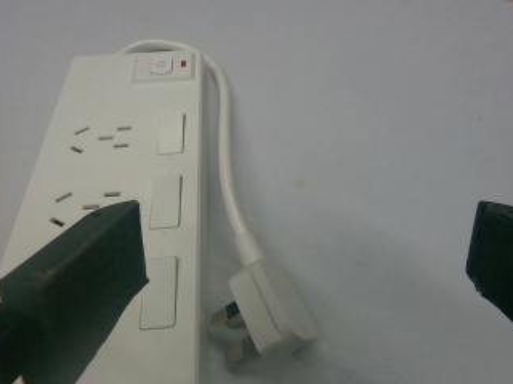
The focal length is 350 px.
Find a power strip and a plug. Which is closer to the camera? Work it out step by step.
Power strip: at (122, 149), depth ≈ 18.5 cm
Plug: at (268, 308), depth ≈ 12.9 cm
Compare the depths: 12.9 < 18.5
Closer to the camera: plug
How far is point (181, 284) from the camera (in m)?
0.145
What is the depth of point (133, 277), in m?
0.086
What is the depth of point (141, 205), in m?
0.166
